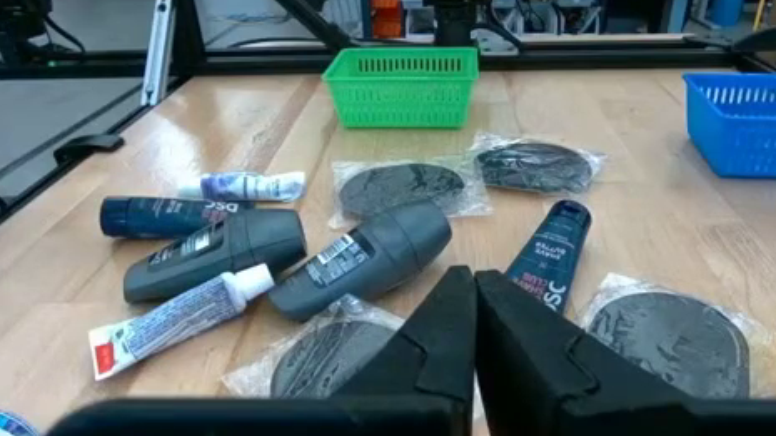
### A laser rangefinder at the camera fires one pulse that strikes both the discs at pixel [399, 186] and the white tube at pixel [179, 316]. Does the reflection off the discs at pixel [399, 186] come back later?
Yes.

### Is the sign of range_to(the white tube at pixel [179, 316]) minus range_to(the discs at pixel [399, 186]) positive or negative?
Negative.

### If you index the photo as a matrix with rows counted from the top, does the white tube at pixel [179, 316] sit in a later row than the discs at pixel [399, 186]?
Yes.

### If the image is turned a quarter turn counterclockwise, does the discs at pixel [399, 186] end up lower or higher than the white tube at pixel [179, 316]?
Higher.

### Discarding the one that sits lower in the picture, which of the white tube at pixel [179, 316] or the discs at pixel [399, 186] is kept?
The discs.

### Which would survive longer if the image were gradually cropped from the left: the discs at pixel [399, 186] or the white tube at pixel [179, 316]?
The discs.

